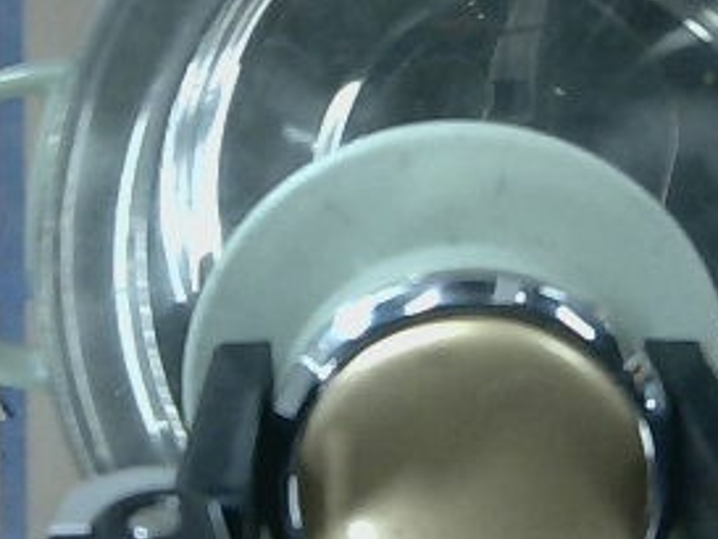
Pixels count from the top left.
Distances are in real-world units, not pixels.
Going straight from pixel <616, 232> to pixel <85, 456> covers 4 inches.
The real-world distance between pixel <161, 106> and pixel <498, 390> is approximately 3 inches.
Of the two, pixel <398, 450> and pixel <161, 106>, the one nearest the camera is pixel <398, 450>.
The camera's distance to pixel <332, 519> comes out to 5 inches.
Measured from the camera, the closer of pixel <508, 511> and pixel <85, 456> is pixel <508, 511>.
